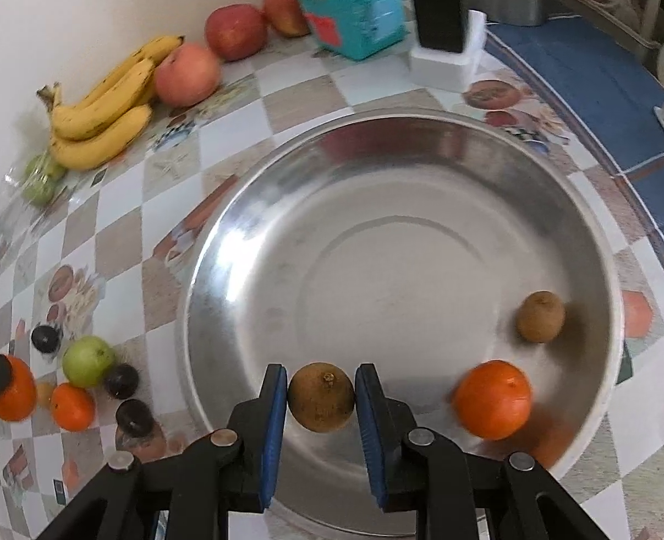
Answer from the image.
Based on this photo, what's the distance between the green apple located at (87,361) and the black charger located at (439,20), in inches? about 13.8 in
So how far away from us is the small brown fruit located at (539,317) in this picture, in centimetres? about 13.8 cm
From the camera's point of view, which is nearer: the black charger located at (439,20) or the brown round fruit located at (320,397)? the brown round fruit
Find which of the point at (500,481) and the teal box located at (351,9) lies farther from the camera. the teal box located at (351,9)
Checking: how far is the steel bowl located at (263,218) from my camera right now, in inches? about 8.2 in
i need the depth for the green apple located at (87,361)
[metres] about 0.185 m
